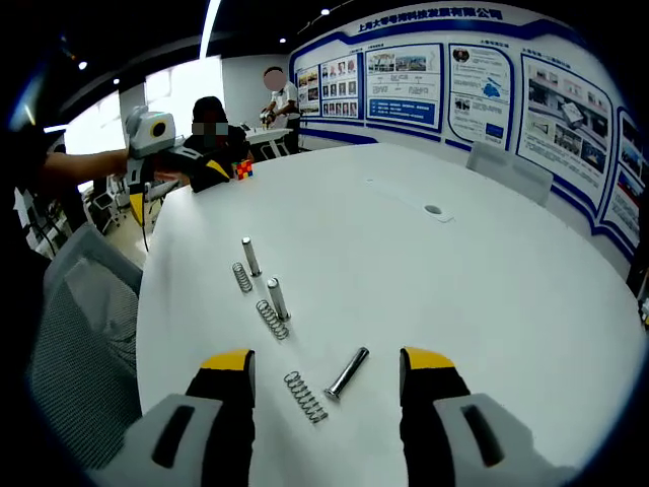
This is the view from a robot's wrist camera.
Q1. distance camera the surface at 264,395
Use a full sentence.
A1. The depth of the surface at 264,395 is 158 millimeters.

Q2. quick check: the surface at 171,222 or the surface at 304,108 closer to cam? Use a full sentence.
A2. Weighing the surface at 171,222 against the surface at 304,108 for camera distance, the nearer is the surface at 171,222.

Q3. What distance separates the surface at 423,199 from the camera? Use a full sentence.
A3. Measured from the camera, the surface at 423,199 is 474 millimeters away.

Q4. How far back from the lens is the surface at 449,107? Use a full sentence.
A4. The range from the camera to the surface at 449,107 is 1512 millimeters.

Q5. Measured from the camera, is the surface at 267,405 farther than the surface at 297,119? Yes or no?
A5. no

